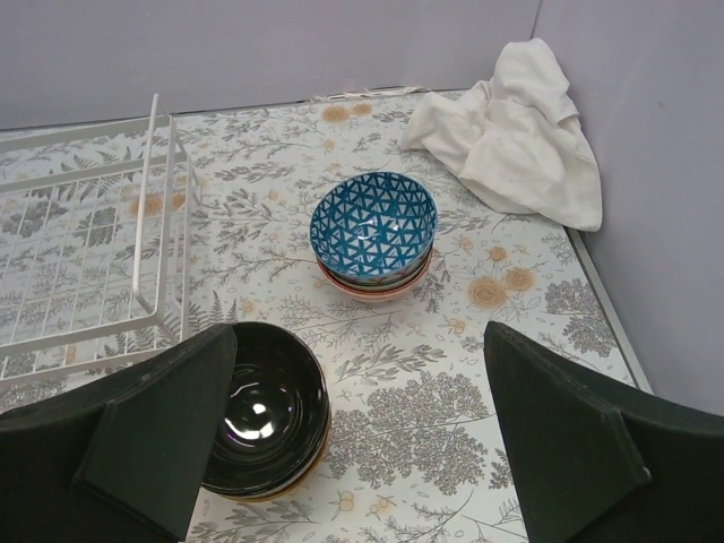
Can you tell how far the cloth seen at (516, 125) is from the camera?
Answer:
roughly 550 millimeters
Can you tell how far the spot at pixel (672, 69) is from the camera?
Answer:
roughly 389 millimeters
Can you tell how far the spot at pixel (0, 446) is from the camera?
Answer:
roughly 54 millimeters
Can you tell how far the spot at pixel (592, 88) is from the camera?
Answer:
roughly 508 millimeters
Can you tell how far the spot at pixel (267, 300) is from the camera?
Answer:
roughly 473 millimeters
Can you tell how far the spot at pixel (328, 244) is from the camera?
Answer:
roughly 433 millimeters
